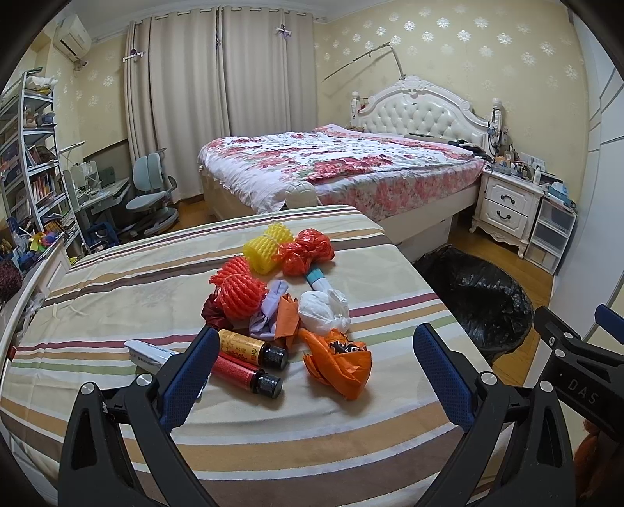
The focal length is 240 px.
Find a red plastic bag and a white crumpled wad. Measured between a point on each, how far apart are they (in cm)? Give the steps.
Red plastic bag: at (308, 250), depth ≈ 31.0 cm
White crumpled wad: at (324, 312), depth ≈ 21.6 cm
Offset in the image plane ≈ 6.4 cm
Depth offset = 31.0 - 21.6 = 9.4 cm
Distance = sqrt(offset in the image plane^2 + depth offset^2) = sqrt(6.4^2 + 9.4^2) = 11.4 cm
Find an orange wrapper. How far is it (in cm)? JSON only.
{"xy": [339, 363], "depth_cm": 16.9}
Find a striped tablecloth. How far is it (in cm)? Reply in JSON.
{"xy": [117, 281], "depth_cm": 32.0}
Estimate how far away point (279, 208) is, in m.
0.703
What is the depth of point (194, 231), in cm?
46.0
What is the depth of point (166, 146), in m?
2.081
